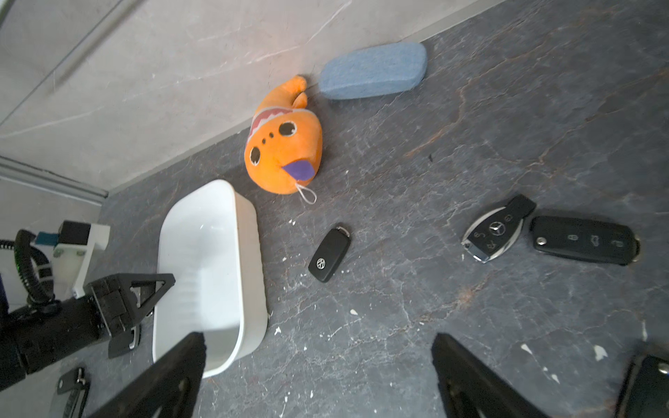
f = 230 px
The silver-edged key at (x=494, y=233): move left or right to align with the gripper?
left
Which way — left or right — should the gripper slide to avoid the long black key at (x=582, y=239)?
left
